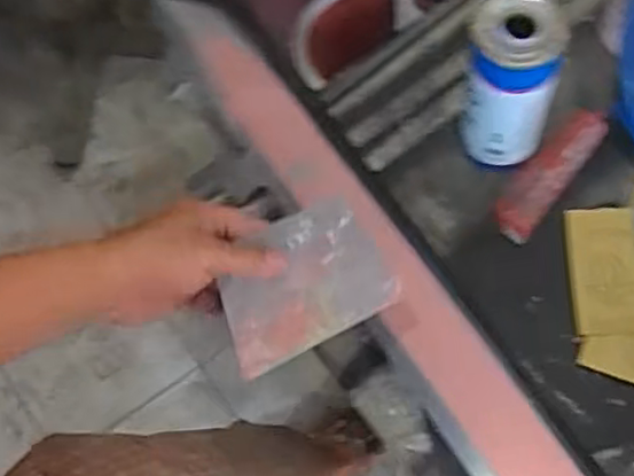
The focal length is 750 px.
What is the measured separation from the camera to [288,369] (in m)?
1.38

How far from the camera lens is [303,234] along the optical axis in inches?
22.88

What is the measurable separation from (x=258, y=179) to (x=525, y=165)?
0.29 m

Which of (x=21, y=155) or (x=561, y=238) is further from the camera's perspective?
(x=21, y=155)

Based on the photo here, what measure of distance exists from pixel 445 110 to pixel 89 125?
96.8cm

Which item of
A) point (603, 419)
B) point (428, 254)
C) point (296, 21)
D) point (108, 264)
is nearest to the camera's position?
point (108, 264)

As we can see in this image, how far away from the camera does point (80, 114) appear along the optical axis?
5.167 ft

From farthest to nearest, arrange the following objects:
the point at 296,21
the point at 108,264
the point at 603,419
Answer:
1. the point at 296,21
2. the point at 603,419
3. the point at 108,264

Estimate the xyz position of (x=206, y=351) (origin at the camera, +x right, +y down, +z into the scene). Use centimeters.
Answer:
(-19.8, 21.1, 140.2)

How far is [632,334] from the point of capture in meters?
0.74

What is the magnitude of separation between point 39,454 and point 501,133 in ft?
1.66

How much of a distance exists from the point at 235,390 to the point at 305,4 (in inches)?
29.16

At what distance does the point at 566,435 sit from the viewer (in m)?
0.73

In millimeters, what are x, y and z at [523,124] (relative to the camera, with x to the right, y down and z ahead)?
(205, -111, 735)

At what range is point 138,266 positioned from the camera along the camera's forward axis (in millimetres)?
514

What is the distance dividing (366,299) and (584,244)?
30.8 centimetres

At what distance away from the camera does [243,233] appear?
1.864 ft

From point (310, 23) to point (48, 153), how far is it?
592mm

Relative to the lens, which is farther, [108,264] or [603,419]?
[603,419]

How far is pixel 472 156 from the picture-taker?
0.82 meters

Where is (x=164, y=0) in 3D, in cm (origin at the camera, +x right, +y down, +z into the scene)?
(-16.5, -26.1, 89.4)

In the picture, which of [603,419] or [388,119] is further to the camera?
[388,119]

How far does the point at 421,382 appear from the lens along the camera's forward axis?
28.86 inches
